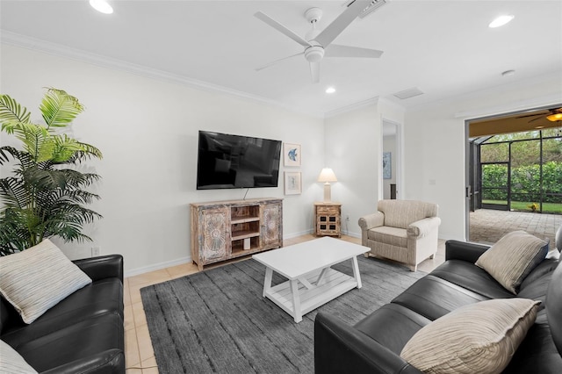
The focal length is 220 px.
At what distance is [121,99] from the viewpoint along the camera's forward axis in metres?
2.81

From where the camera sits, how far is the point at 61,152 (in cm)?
201

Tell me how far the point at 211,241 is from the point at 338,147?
3261 mm

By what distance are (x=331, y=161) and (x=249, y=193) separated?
2.09m

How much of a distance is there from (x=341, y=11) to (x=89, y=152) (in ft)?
9.21

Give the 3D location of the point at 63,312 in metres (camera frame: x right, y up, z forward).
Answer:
(-1.33, -0.77, 1.37)

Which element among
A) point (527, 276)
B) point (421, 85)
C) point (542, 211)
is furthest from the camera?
point (542, 211)

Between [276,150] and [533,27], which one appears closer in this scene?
[533,27]

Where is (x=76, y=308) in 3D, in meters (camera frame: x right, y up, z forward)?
(-1.29, -0.77, 1.41)

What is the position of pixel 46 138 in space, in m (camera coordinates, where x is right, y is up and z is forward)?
(-2.04, 0.42, 1.94)

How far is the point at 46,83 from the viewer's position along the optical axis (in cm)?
242

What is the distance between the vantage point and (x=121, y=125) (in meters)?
2.81

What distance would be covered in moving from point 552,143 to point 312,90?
464 centimetres

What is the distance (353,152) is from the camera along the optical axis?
180 inches

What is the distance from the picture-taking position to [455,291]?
1559mm

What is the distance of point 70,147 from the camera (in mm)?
2033

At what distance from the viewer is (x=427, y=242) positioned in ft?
10.2

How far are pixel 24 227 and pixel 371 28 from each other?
3653mm

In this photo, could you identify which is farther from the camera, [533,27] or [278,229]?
[278,229]

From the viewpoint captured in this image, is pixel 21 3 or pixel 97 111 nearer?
pixel 21 3

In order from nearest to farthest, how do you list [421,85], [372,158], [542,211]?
[421,85] < [372,158] < [542,211]

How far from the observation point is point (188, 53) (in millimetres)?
2621

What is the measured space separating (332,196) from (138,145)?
150 inches
